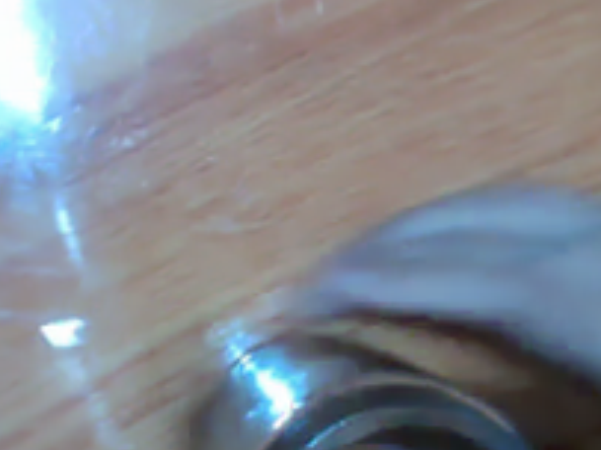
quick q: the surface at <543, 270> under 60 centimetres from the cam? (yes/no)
Yes.
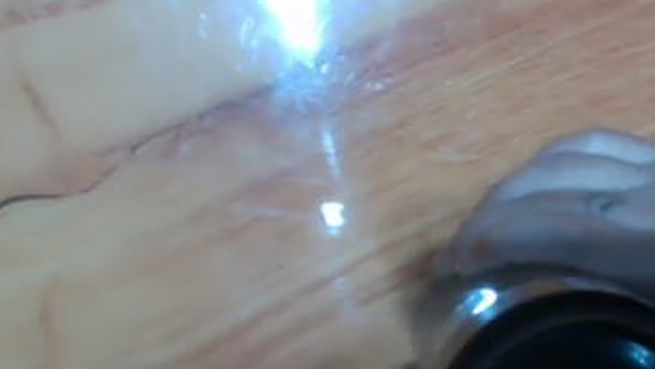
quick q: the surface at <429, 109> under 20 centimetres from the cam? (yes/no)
No.
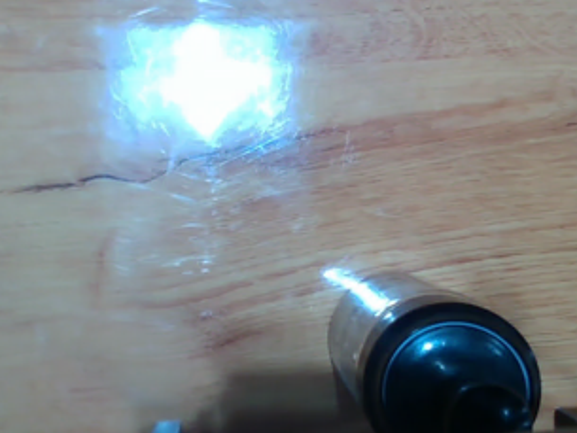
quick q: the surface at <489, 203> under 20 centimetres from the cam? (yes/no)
No.
